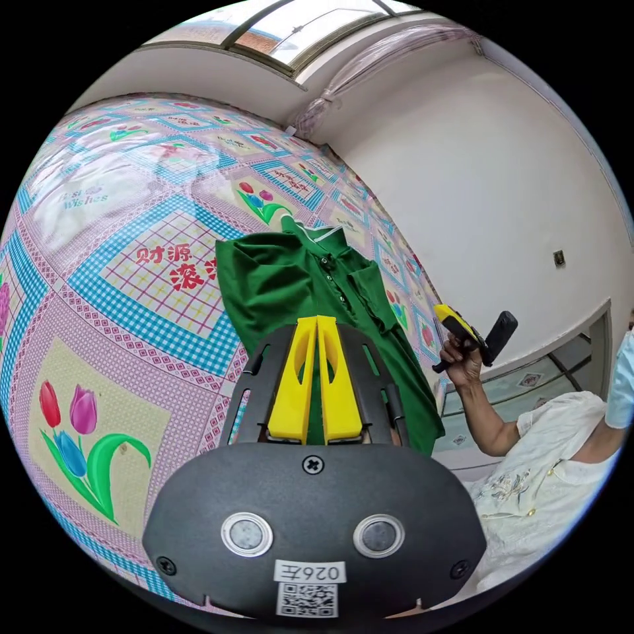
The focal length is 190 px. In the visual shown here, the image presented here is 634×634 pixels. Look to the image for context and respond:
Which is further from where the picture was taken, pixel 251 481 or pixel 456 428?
pixel 456 428

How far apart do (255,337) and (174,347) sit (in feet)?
0.425

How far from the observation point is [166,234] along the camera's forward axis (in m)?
0.256

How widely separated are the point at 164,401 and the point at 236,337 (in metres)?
0.148

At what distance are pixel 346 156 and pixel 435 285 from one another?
173.2cm

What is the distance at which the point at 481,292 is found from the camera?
1.170 m

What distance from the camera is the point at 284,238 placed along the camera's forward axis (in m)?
0.423

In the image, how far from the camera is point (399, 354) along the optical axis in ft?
1.979

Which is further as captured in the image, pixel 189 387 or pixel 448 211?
pixel 448 211

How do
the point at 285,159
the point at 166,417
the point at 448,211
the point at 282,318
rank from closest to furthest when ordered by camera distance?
1. the point at 166,417
2. the point at 282,318
3. the point at 285,159
4. the point at 448,211

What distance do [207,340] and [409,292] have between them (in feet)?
3.443

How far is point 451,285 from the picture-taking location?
1348 mm

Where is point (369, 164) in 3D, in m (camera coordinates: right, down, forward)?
(0.530, -1.656, 1.482)

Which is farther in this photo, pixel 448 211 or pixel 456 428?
pixel 456 428

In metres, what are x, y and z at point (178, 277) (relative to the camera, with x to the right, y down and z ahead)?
(-0.237, -0.076, 0.254)

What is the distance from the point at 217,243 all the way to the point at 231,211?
0.159 meters

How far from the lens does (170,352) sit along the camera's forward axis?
0.680ft

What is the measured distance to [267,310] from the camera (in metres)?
0.321

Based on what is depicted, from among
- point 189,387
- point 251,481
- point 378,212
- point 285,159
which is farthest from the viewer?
point 378,212

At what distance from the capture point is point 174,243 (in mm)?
264

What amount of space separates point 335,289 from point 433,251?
4.616 ft

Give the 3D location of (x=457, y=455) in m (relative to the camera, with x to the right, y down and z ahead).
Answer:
(2.003, 1.928, 1.792)

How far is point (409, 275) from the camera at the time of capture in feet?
4.019
